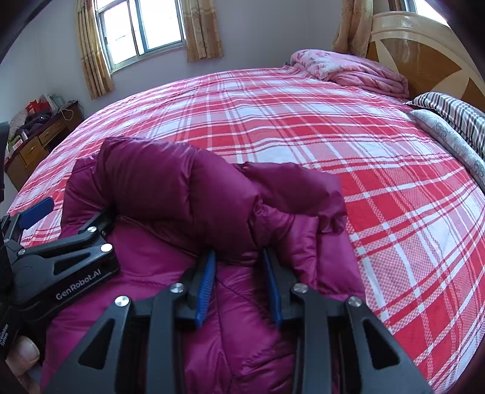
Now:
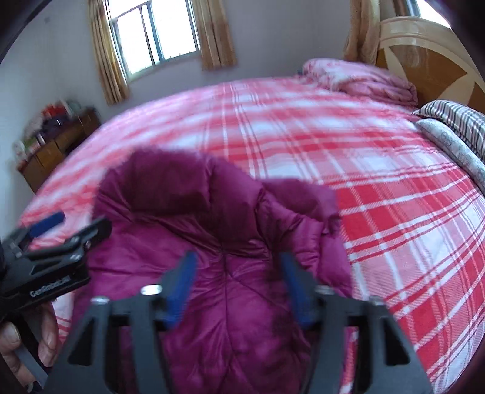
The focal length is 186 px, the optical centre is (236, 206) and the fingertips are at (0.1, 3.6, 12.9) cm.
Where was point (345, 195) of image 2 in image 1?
[346, 180]
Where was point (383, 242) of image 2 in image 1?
[391, 233]
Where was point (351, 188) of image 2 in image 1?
[352, 173]
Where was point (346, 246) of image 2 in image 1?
[353, 238]
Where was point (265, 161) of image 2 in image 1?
[254, 145]
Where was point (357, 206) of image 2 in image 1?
[360, 193]
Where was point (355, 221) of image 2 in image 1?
[359, 209]
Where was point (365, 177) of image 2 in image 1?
[365, 162]
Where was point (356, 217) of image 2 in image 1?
[359, 204]
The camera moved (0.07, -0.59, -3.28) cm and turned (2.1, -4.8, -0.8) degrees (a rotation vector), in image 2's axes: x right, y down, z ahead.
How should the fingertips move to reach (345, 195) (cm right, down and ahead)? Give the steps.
In image 1: (346, 180)
Lens distortion: large, but it mostly cancels out here
With the camera's turn undone = (346, 180) rotated by (-2.1, 4.8, 0.8) degrees = (368, 187)
Shift in x = 368 - 345 = 23 px
Pixels from centre = 368 - 236 = 132 px
Depth = (focal length × move right - pixels from centre × move ahead) / shift = (186 × 0.07 - 132 × (-3.28)) / 23 = (13.02 - (-432.96)) / 23 = 445.98 / 23 = 19.4 cm
Right of the camera ≈ 13.0 cm
Down from the camera ≈ -1.3 cm
Offset = (right, down, depth) - fingertips = (13.0, -1.3, 19.4) - (0.1, 3.6, 12.9) = (12.9, -4.9, 6.5) cm
Between the fingers? no
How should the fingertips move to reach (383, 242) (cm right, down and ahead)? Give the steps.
In image 1: (391, 233)
Lens distortion: too large to triangulate
Depth by eye ≈ 14.4 cm
Right of the camera ≈ 15.0 cm
Down from the camera ≈ 3.6 cm
Offset = (right, down, depth) - fingertips = (15.0, 3.6, 14.4) - (0.1, 3.6, 12.9) = (14.9, 0.0, 1.5) cm
Between the fingers? no
